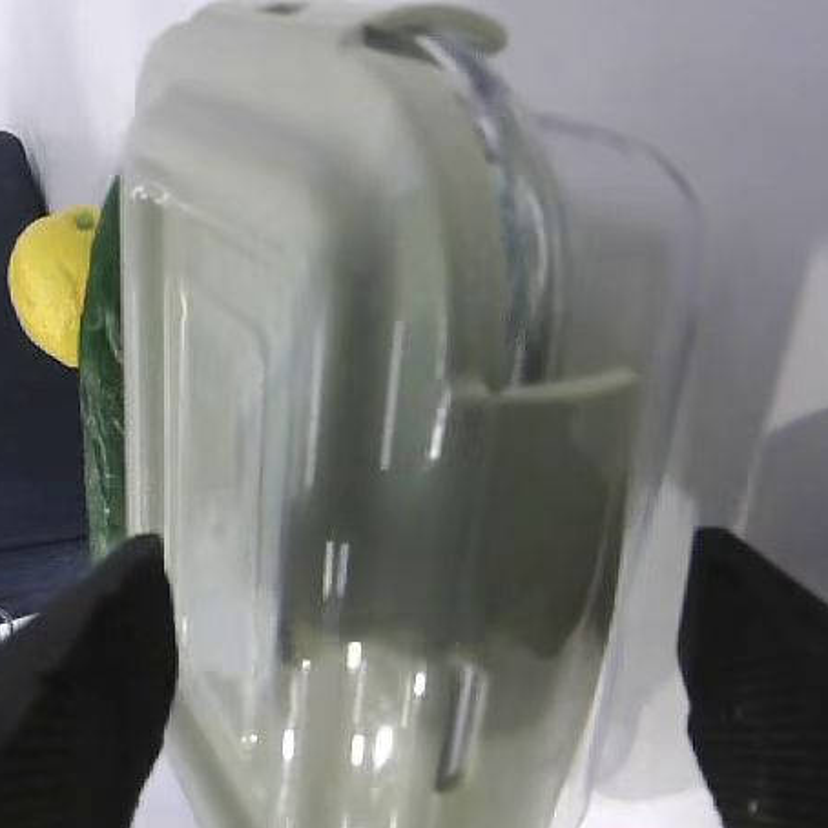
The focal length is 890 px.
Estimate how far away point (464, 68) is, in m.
0.096
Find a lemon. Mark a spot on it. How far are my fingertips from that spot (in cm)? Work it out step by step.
Where the fingertips would meet: at (422, 592), depth ≈ 12.1 cm
Lemon: at (51, 250), depth ≈ 31.8 cm
Ahead = object depth - fingertip depth = 31.8 - 12.1 = 19.7 cm
Right of the fingertips ≈ -13.3 cm
Down from the fingertips ≈ -8.0 cm
Distance = sqrt(ahead^2 + right^2 + down^2) = sqrt(19.7^2 + (-13.3)^2 + (-8.0)^2) = 25.1 cm
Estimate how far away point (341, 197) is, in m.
0.093
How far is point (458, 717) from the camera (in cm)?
10.4
